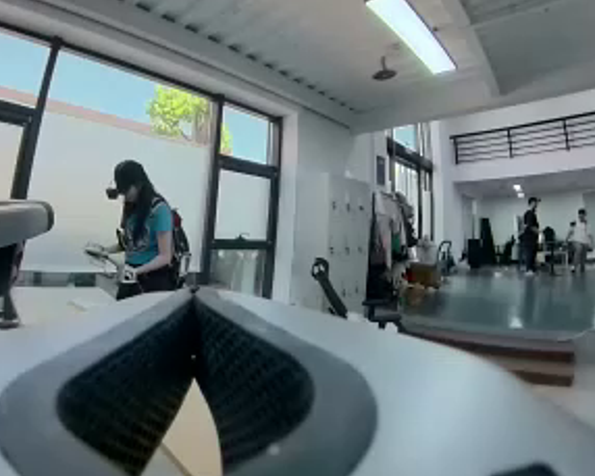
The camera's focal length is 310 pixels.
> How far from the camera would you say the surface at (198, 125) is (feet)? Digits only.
9.4
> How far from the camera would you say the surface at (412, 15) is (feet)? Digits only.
5.3
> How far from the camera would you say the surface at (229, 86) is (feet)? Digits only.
9.0
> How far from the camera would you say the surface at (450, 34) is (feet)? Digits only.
7.8
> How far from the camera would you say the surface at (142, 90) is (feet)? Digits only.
7.7
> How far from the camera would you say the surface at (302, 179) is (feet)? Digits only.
11.5
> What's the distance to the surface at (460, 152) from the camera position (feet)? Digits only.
19.8
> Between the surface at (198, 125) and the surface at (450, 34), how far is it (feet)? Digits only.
8.2
